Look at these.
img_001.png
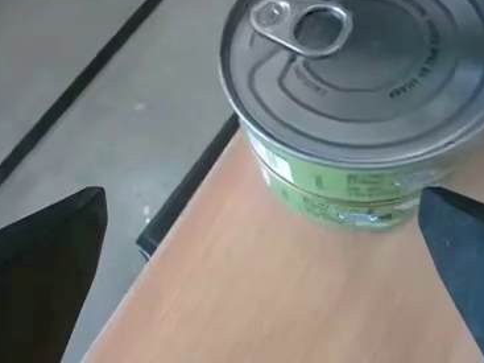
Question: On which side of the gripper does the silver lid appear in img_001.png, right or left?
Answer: right

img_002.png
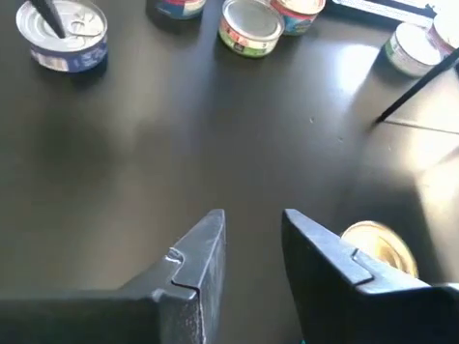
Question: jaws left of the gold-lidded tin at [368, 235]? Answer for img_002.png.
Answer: yes

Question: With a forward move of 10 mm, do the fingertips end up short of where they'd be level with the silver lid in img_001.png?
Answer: yes

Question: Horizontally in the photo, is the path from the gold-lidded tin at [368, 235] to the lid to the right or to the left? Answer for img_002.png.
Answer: left

